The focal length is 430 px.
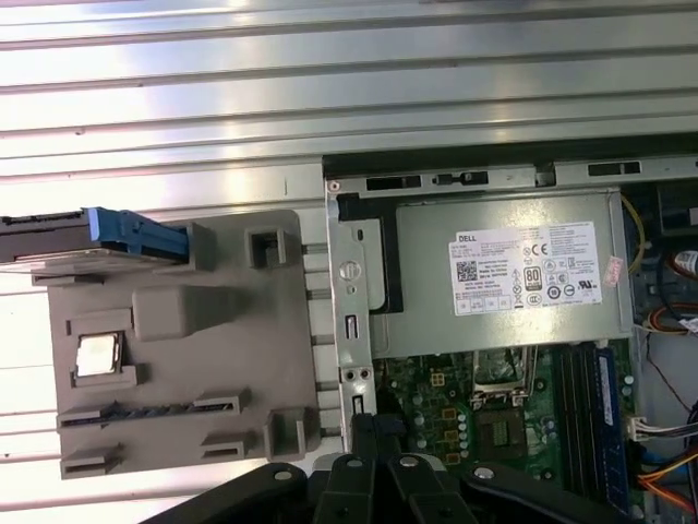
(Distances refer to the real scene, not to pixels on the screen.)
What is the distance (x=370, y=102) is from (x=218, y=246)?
18.4cm

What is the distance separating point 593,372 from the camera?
35.5 centimetres

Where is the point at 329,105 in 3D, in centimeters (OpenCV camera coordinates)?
(-1.5, -14.5, 38.3)

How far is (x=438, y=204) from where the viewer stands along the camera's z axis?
0.221 metres

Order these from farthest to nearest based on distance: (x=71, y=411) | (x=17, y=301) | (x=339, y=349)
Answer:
(x=17, y=301), (x=71, y=411), (x=339, y=349)

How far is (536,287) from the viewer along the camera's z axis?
0.726 ft

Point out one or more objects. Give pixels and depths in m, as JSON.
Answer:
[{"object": "grey power supply", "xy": [436, 317], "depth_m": 0.220}]

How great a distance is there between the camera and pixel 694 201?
0.231 metres

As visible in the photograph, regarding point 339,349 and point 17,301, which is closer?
point 339,349

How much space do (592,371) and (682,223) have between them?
0.167 metres

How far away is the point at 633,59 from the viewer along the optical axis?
393 millimetres

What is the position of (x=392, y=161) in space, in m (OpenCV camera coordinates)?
(0.022, -0.052, 0.209)

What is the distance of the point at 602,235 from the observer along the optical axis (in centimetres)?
22.3

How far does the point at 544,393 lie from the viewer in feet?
1.182

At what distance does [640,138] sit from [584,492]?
0.950ft

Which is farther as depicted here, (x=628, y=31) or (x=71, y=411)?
(x=628, y=31)

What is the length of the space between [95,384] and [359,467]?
0.322 metres

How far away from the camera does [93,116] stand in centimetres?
37.9
